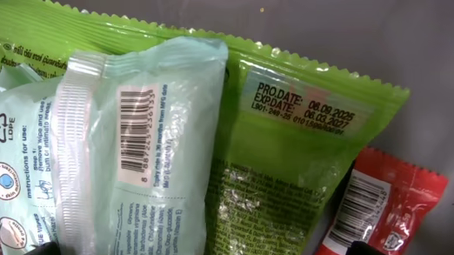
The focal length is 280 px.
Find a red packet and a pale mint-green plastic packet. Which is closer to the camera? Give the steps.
Red packet: at (393, 192), depth ≈ 10.4 cm
Pale mint-green plastic packet: at (136, 108), depth ≈ 7.3 cm
Depths: 7.3 < 10.4
Closer to the camera: pale mint-green plastic packet
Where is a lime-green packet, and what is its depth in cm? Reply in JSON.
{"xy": [306, 110], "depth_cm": 8.3}
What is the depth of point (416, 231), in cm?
11.3
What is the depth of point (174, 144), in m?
0.072
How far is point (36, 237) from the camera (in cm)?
9.0
